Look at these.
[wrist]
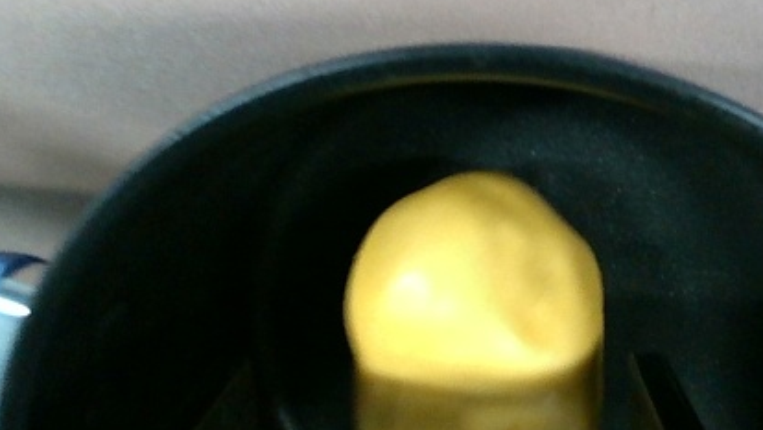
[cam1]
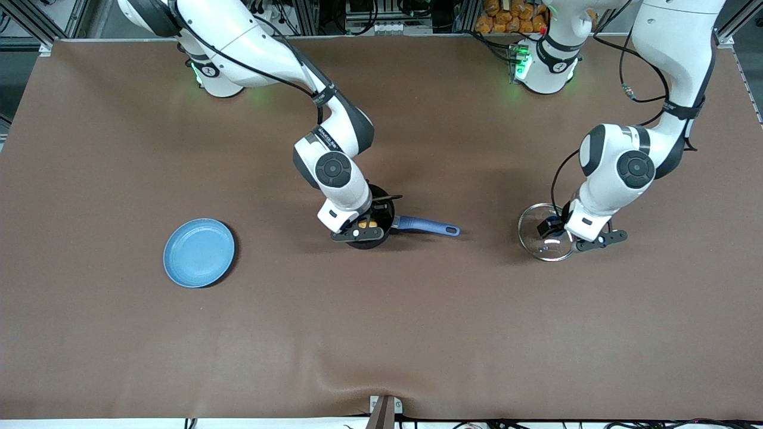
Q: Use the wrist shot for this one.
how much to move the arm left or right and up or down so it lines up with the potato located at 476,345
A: right: 0.8 cm, up: 2.0 cm
